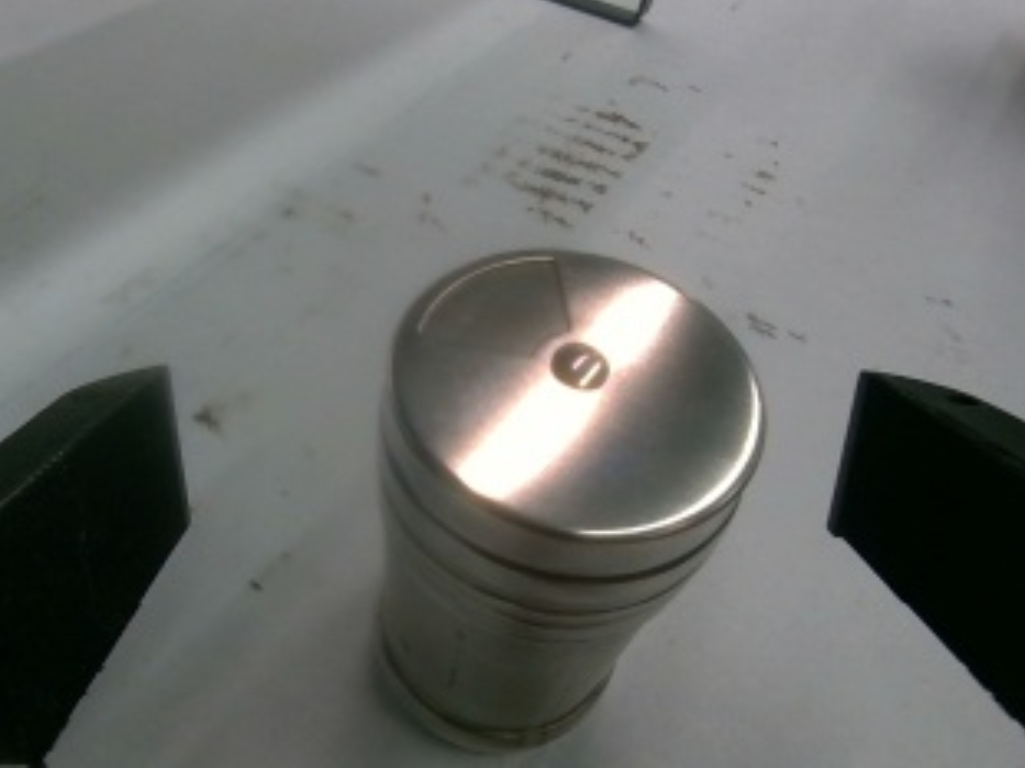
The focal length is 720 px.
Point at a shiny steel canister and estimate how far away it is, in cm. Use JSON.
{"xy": [571, 410], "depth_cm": 7.0}
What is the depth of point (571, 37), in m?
0.295
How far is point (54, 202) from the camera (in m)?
0.205
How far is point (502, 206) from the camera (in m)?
0.218
